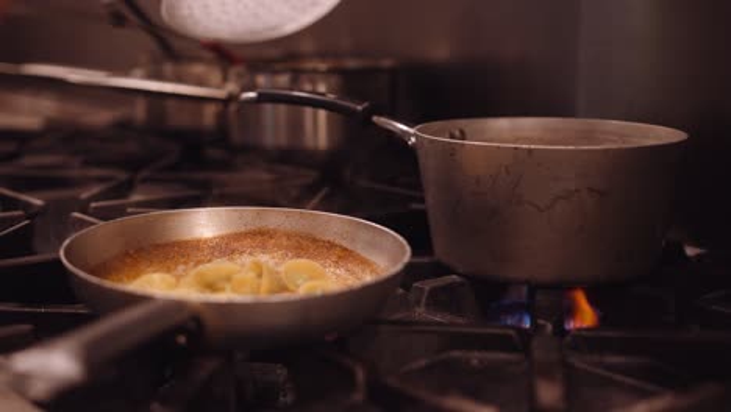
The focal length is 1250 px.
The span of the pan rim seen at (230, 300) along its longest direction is 23.4 cm.
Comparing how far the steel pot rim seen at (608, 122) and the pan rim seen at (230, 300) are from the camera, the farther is the steel pot rim.
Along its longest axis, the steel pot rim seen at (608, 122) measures 23.0 cm.
